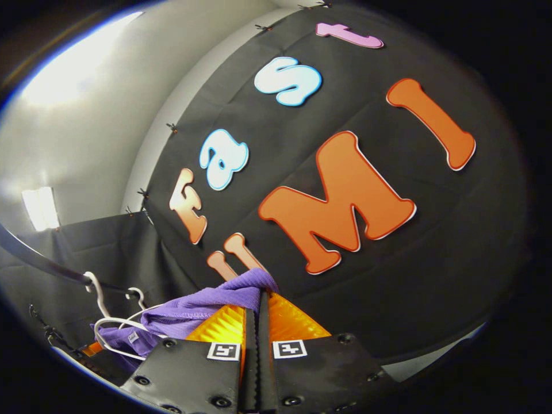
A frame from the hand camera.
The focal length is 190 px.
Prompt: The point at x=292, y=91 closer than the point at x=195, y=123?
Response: yes

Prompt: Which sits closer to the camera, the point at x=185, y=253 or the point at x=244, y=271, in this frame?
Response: the point at x=244, y=271

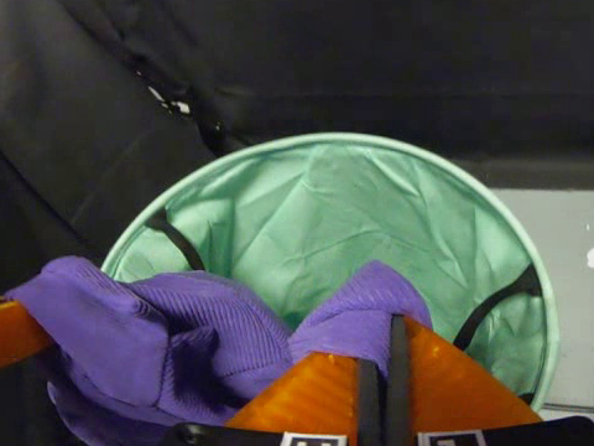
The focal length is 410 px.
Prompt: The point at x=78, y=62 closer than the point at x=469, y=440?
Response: no

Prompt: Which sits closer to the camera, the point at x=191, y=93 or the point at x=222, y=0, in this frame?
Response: the point at x=222, y=0

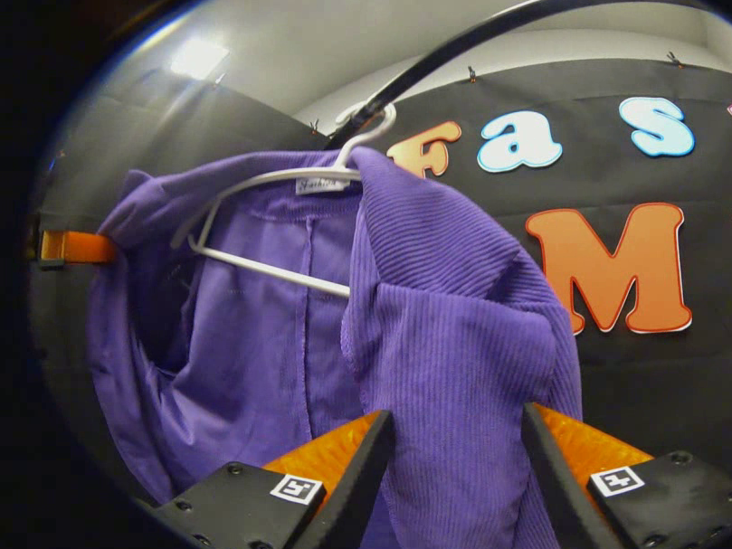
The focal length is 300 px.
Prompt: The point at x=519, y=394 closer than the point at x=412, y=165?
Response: yes

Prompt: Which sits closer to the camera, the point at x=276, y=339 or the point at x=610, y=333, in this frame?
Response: the point at x=276, y=339

